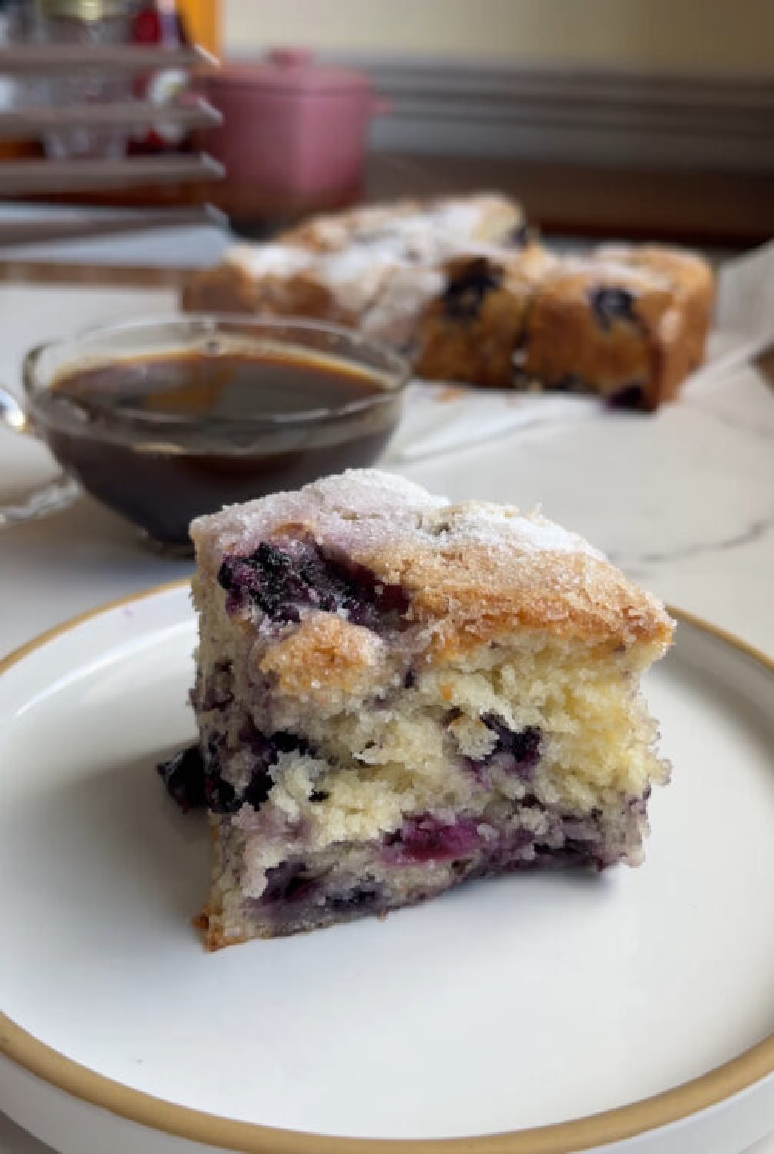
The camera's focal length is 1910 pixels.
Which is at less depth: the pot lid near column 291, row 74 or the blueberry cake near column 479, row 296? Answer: The blueberry cake
